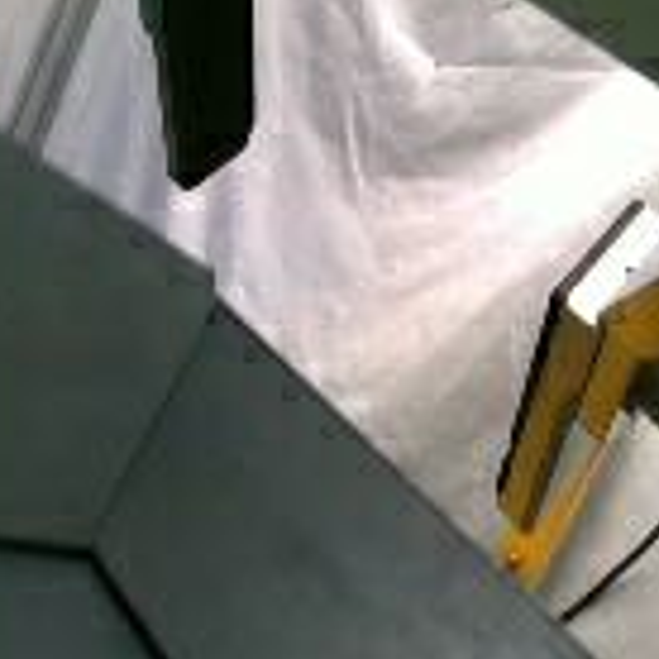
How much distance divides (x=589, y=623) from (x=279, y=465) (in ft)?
0.83

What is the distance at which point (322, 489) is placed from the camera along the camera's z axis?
0.54 m

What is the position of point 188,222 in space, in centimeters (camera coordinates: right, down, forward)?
(-15.8, -8.8, 84.8)

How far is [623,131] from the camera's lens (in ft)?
2.13

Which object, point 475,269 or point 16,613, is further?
point 475,269

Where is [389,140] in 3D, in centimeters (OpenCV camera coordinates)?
(5.9, -13.9, 77.1)

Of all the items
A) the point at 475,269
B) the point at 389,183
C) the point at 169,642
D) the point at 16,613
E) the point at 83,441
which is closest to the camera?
the point at 16,613

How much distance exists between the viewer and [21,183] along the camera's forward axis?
0.51 m

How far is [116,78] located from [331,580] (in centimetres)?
63.2

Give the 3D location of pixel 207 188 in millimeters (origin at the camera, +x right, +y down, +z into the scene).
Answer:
(-136, -116, 849)

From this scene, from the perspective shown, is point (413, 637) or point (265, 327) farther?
point (265, 327)

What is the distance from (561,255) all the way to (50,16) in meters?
0.70

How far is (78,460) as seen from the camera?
50.8 cm

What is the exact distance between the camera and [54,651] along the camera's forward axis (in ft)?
1.33

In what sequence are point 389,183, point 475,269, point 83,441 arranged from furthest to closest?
point 389,183
point 475,269
point 83,441

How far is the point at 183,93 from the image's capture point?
0.490 ft

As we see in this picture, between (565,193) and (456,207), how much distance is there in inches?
4.05

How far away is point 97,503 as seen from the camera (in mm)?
516

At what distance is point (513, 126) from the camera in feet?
2.33

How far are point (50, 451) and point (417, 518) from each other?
25.5 cm

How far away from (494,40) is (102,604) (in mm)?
527

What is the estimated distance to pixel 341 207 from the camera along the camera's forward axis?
778 mm

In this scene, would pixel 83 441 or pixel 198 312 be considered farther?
pixel 198 312
